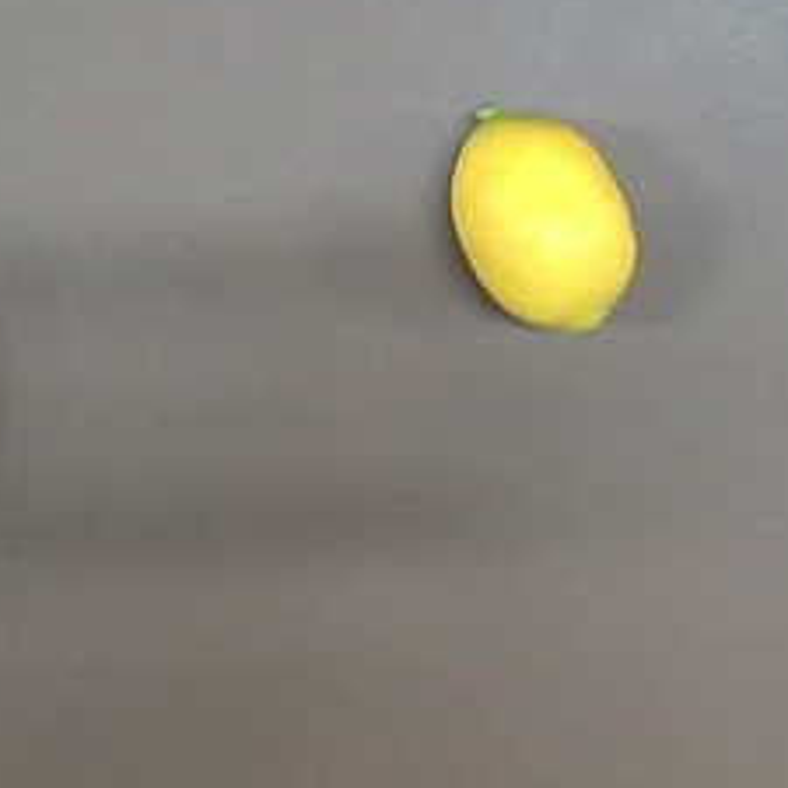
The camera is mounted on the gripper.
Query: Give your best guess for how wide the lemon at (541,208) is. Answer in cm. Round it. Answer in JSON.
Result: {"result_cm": 7}
